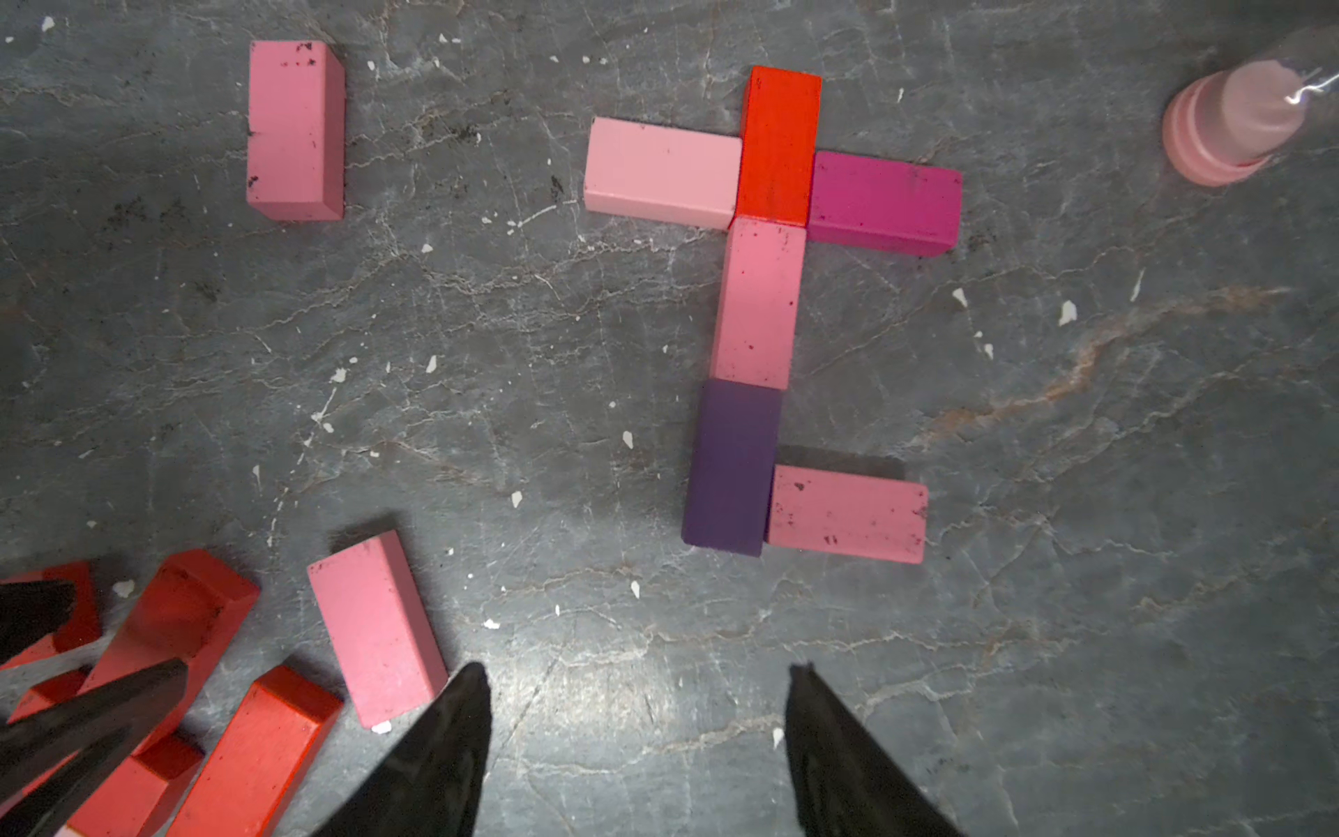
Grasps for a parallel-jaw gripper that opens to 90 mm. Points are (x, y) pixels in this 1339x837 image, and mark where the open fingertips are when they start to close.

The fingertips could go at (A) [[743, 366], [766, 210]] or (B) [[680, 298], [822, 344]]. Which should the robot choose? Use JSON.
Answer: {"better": "B", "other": "too_narrow"}

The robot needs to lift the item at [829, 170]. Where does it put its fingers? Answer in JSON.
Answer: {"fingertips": [[679, 294], [825, 322]]}

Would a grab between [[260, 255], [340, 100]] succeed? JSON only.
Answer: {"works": false, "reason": "finger_hits_object"}

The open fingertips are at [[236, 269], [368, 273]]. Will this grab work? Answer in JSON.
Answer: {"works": false, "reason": "misses"}

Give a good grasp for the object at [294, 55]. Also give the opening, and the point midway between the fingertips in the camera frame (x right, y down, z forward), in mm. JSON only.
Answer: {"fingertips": [[240, 140], [370, 139]], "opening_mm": 52, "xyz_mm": [-139, -107, 192]}

